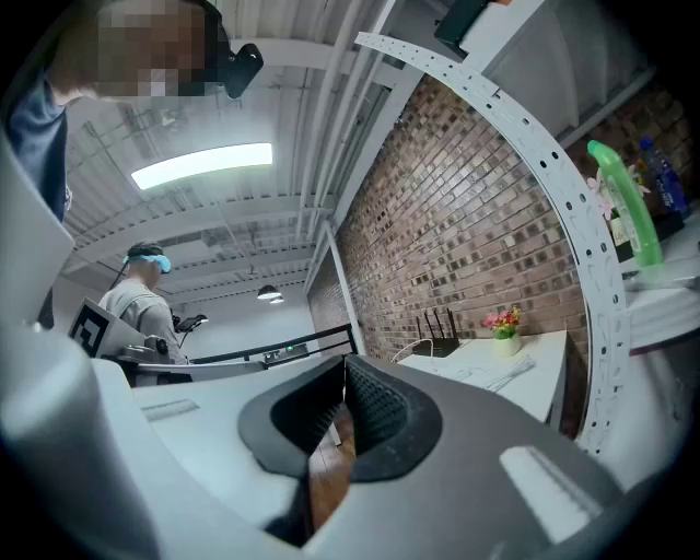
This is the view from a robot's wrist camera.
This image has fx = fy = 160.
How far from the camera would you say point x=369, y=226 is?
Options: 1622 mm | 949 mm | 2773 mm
1622 mm
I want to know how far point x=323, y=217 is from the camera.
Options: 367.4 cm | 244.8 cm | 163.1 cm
244.8 cm
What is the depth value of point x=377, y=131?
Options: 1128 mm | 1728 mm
1128 mm
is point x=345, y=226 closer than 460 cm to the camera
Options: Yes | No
Yes
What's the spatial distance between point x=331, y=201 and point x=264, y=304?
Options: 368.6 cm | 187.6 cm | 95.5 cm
368.6 cm
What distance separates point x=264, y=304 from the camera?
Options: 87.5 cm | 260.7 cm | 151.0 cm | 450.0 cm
450.0 cm
